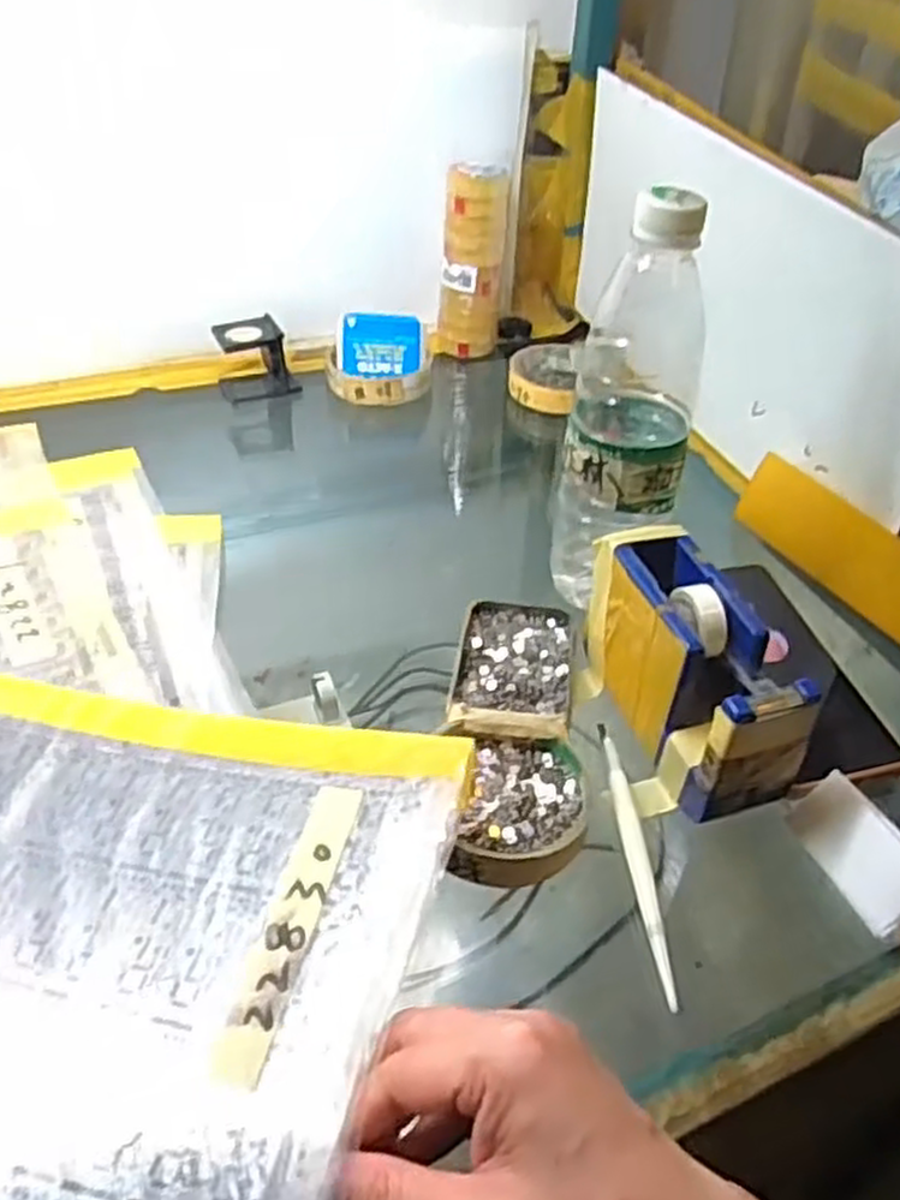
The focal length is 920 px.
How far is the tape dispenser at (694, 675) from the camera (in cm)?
43.7
